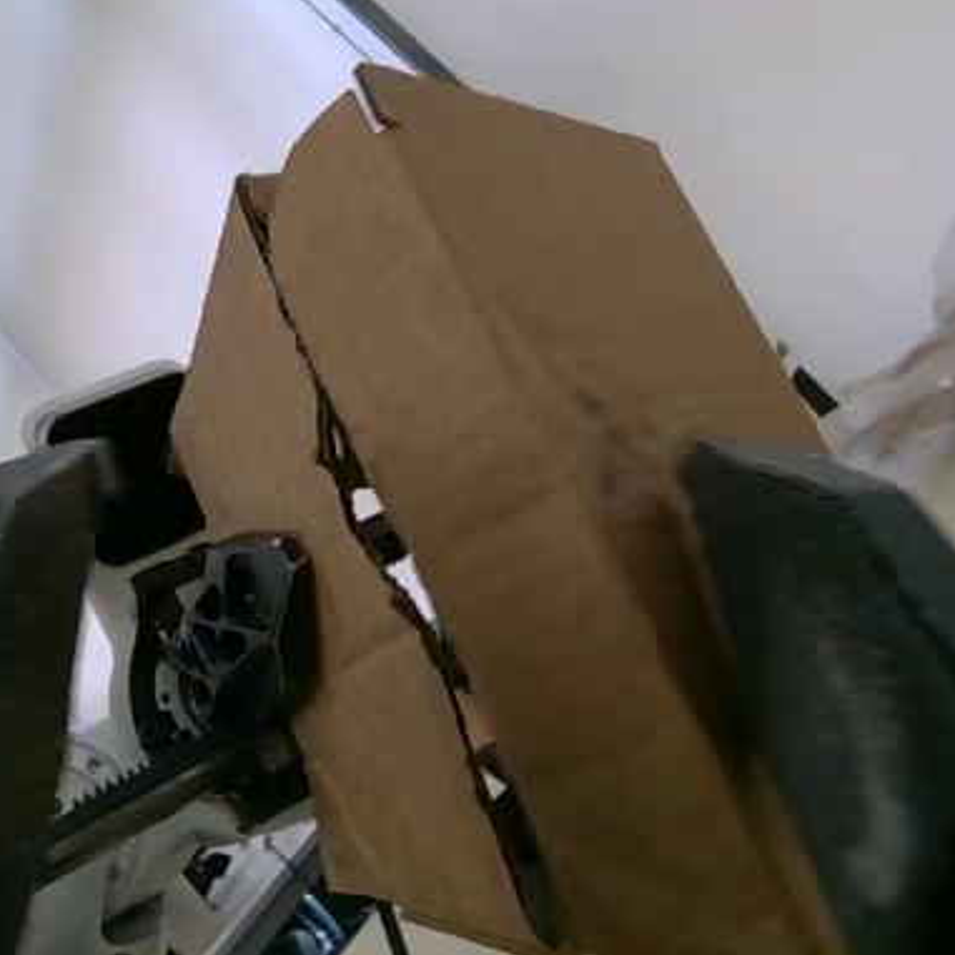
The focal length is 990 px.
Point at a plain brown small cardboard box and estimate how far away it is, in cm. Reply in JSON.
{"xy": [500, 281], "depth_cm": 10.3}
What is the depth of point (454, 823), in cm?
11.9
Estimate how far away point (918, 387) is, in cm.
57.8
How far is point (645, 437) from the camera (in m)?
0.10
